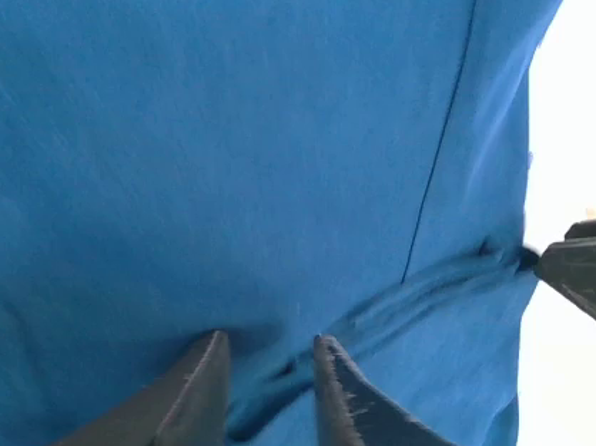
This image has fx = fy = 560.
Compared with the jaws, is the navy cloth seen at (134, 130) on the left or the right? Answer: left
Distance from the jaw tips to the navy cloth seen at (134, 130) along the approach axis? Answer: about 0.6 inches
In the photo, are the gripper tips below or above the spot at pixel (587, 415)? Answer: above
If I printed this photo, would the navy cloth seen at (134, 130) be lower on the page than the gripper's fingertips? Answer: no
